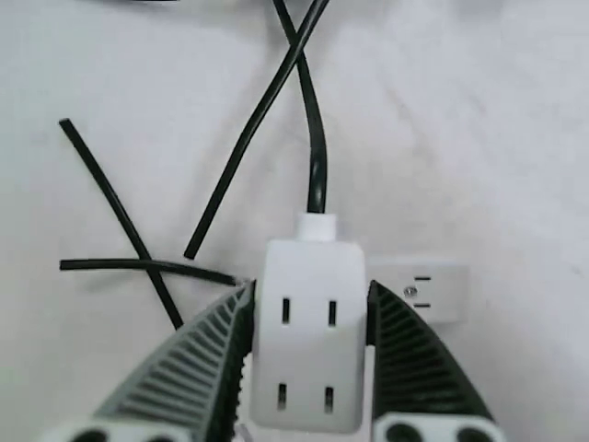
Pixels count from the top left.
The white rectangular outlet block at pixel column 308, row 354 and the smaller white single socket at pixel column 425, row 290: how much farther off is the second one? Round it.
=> 7 centimeters
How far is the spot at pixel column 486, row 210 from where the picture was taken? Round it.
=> 17 centimeters
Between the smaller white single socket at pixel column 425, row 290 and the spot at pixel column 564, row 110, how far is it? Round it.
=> 9 centimeters
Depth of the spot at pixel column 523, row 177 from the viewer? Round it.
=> 17 centimeters
